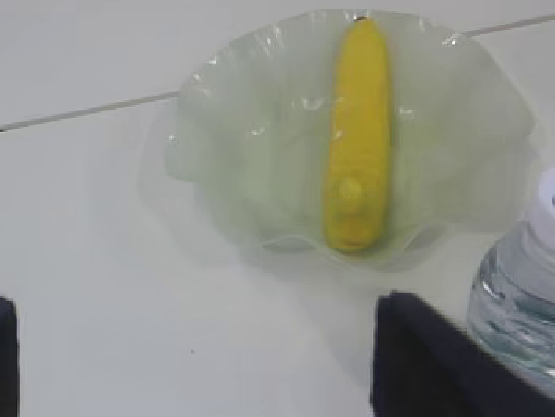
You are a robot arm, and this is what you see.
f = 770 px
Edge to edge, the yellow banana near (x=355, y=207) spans 3.5 cm.
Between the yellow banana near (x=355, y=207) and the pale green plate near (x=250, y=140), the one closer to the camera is the yellow banana.
